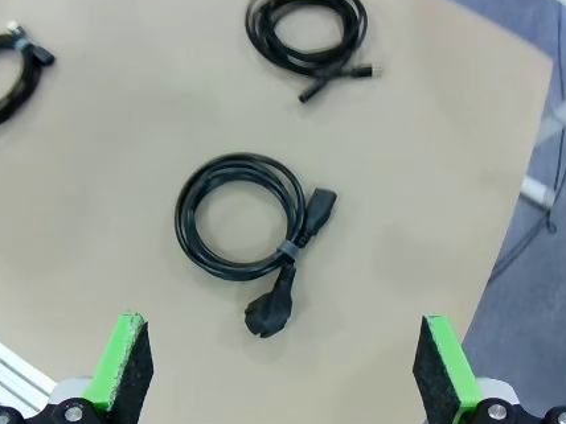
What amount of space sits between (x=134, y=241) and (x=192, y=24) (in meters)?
0.254

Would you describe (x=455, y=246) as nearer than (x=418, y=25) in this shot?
Yes

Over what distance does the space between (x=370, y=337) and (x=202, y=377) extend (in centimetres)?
16.6

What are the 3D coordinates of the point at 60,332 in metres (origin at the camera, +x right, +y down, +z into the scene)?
(-0.226, 0.124, 0.444)

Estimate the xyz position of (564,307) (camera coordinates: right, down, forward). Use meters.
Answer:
(0.893, 0.303, 1.329)

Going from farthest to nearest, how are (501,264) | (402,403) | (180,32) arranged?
(501,264)
(180,32)
(402,403)

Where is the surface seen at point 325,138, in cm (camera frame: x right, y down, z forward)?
(4.4, -7.6, 49.1)

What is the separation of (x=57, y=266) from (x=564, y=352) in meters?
1.459

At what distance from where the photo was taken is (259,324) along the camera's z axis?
1.356 ft

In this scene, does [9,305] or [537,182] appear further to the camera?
[537,182]

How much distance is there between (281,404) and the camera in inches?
17.18

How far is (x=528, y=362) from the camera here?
1.295 m

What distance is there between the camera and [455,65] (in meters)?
0.515

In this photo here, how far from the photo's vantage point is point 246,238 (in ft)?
1.534

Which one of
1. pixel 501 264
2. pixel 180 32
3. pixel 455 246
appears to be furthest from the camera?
pixel 501 264

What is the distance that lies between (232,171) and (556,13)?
1704 millimetres

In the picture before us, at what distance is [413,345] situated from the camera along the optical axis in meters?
0.451

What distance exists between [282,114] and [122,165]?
175 mm

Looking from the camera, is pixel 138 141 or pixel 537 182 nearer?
pixel 138 141

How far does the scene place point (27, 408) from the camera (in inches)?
21.87

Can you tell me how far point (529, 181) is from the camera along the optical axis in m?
1.389

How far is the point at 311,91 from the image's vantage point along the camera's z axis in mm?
485

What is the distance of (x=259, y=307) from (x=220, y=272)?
52 millimetres
